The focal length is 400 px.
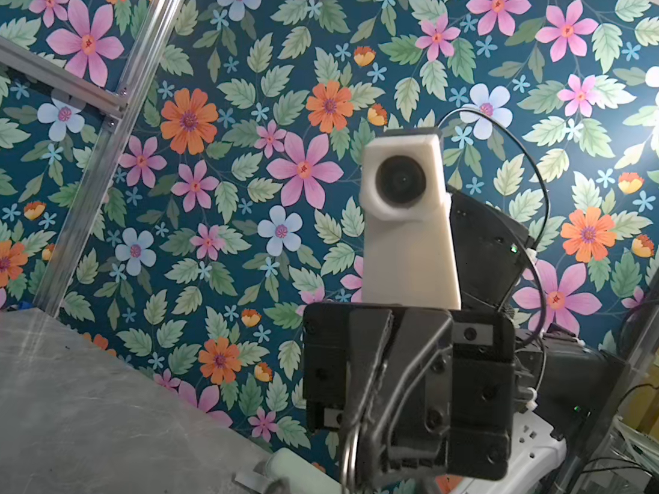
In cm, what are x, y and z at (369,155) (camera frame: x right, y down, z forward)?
(1.8, -3.7, 17.7)

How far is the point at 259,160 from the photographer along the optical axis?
78.4 centimetres

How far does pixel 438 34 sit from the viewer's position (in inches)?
27.98

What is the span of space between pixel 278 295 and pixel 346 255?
0.150 meters

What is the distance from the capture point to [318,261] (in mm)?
764

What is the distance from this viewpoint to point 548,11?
67.1 centimetres

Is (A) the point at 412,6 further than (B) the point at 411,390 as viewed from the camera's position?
Yes

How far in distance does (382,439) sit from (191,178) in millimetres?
769

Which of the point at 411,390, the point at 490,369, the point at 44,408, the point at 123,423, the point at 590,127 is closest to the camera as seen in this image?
the point at 411,390

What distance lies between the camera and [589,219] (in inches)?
26.06

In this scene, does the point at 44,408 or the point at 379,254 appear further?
the point at 44,408

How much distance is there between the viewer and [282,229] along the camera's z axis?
777 mm

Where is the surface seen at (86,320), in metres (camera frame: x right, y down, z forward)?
(-0.492, 0.142, 0.852)

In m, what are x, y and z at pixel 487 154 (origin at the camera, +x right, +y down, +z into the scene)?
(0.275, -0.150, 0.695)

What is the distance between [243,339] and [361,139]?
41.9 cm

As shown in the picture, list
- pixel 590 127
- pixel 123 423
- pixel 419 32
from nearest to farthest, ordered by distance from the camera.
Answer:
pixel 123 423
pixel 590 127
pixel 419 32

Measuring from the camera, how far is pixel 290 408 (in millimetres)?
773

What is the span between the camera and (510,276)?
0.261 meters

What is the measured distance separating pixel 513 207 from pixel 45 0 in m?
0.780

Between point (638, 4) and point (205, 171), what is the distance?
79.0 cm

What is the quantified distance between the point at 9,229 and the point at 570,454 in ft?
2.986

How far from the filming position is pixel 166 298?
2.698 ft
